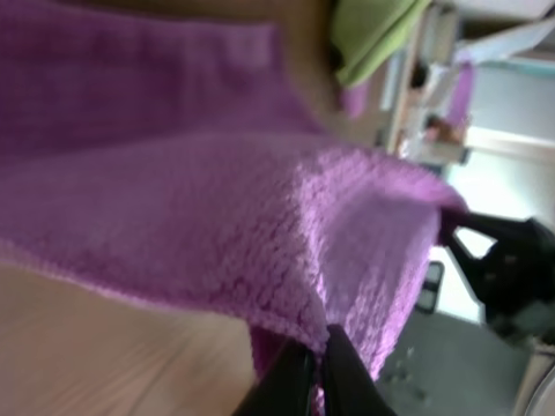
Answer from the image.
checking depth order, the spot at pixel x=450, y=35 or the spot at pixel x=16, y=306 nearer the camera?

Closer: the spot at pixel x=16, y=306

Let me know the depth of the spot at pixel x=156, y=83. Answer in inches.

The camera is 9.2 in from the spot at pixel x=156, y=83.

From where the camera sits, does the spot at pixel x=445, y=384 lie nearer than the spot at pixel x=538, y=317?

no

